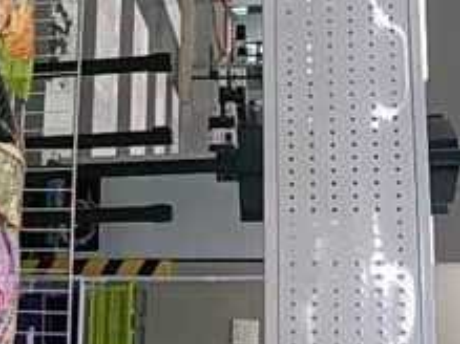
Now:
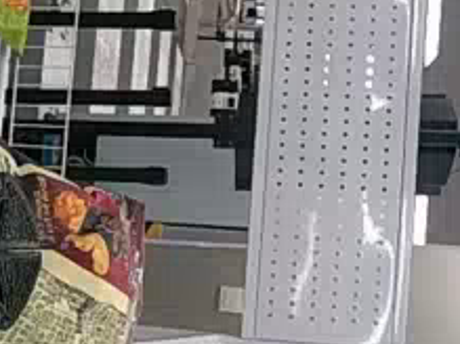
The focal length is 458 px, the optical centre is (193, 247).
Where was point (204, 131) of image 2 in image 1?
[206, 166]
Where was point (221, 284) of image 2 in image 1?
[233, 317]
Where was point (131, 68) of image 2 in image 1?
[129, 110]
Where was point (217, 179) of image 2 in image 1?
[222, 212]
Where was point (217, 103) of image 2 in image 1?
[215, 139]
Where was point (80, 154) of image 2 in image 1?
[85, 196]
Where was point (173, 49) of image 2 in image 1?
[169, 90]
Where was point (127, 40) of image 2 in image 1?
[124, 85]
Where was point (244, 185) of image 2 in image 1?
[249, 216]
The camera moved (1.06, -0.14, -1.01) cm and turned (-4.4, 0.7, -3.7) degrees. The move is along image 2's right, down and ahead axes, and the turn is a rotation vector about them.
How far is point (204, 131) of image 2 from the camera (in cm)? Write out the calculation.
Match in image 1: (206, 166)
Lens distortion: small
Corrected for the turn = (206, 166) rotated by (4.4, -0.7, 3.7) degrees = (207, 130)
Shift in x = 207 - 204 = 3 px, too small to triangulate
Depth ~ 149.3 cm
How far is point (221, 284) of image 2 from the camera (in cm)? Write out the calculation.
Match in image 1: (233, 317)
Lens distortion: small
Corrected for the turn = (233, 317) rotated by (4.4, -0.7, 3.7) degrees = (224, 284)
Shift in x = 224 - 221 = 3 px, too small to triangulate
Depth ~ 223.8 cm
